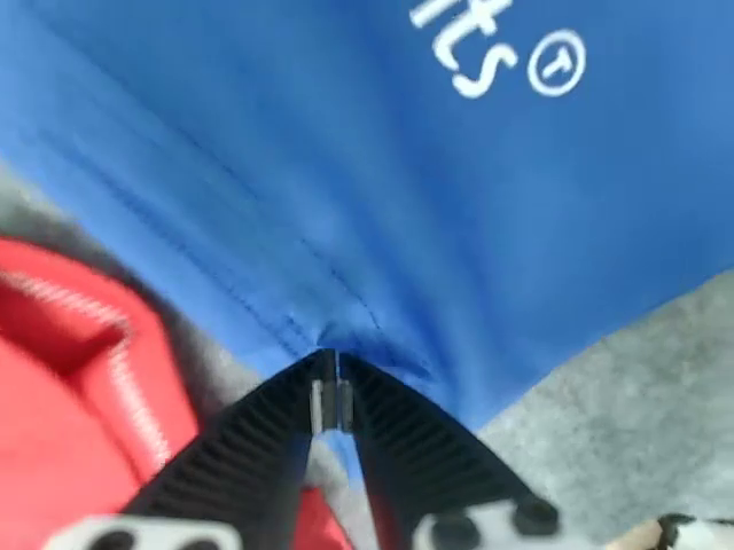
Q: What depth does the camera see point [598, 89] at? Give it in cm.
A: 11.7 cm
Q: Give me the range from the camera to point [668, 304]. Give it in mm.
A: 153 mm
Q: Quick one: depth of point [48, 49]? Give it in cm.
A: 10.2 cm
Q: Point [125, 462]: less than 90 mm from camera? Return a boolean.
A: false
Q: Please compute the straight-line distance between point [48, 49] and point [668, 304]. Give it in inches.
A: 6.6 in
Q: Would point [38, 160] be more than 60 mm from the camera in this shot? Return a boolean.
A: true
